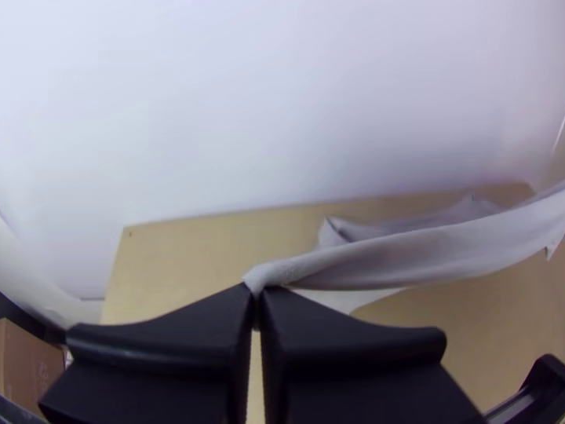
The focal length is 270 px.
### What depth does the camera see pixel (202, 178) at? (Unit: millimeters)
495 mm.

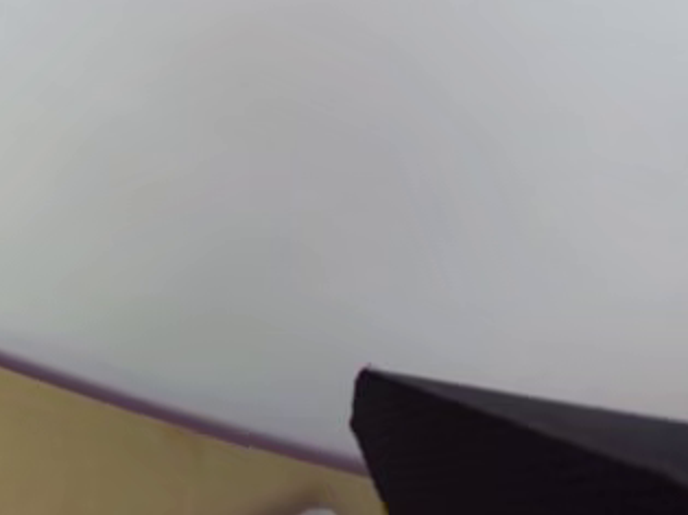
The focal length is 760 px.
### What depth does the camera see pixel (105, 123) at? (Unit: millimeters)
402 mm.

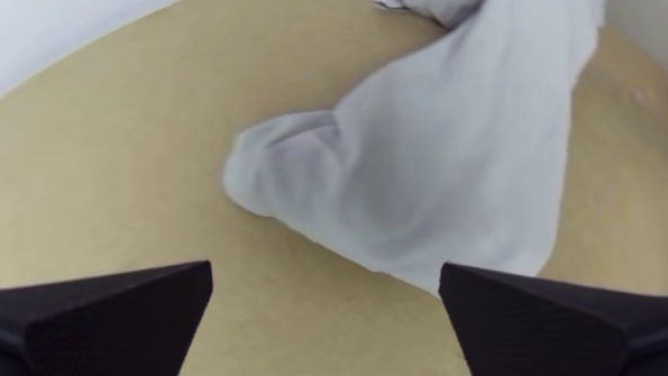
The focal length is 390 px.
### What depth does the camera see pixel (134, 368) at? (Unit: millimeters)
64 mm.

